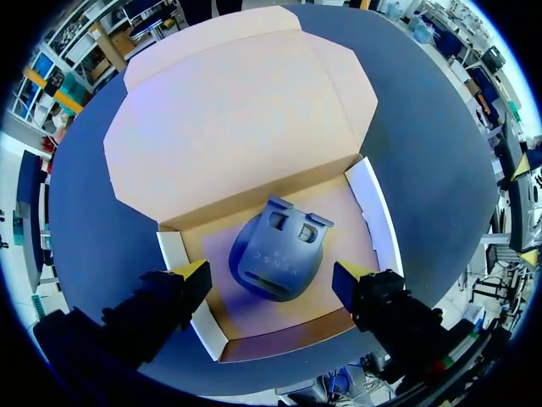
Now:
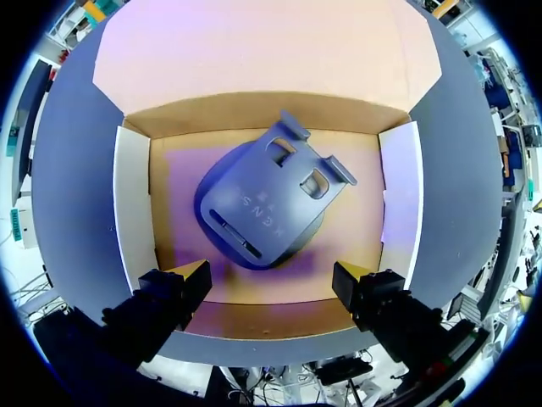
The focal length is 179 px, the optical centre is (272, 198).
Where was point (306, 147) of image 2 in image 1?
[294, 211]
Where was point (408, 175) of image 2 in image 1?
[374, 198]
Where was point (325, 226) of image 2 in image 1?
[327, 256]
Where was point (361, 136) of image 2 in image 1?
[332, 180]
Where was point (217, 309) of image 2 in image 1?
[272, 337]
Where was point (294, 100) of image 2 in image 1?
[275, 183]
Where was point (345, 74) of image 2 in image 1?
[303, 152]
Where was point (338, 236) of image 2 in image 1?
[339, 258]
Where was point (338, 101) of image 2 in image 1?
[305, 172]
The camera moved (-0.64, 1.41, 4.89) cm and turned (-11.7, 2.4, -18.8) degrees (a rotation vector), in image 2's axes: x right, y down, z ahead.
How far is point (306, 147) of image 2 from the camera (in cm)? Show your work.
In image 1: (294, 211)
Lens distortion: small
Corrected for the turn = (294, 211) rotated by (11.7, -2.4, 18.8) degrees = (287, 180)
Disparity in y = 180 - 147 = 33 px
Pixels from centre = 180 - 198 = -18 px
Depth = (focal length * move down - pixels from centre * move ahead) / disparity = (179 * 1.41 - (-18) * 4.89) / 33 = (252.39 - (-88.02)) / 33 = 340.41 / 33 = 10.3 cm
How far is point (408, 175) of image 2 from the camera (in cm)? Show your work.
In image 1: (374, 198)
Lens distortion: too large to triangulate
Depth by eye ≈ 9.0 cm
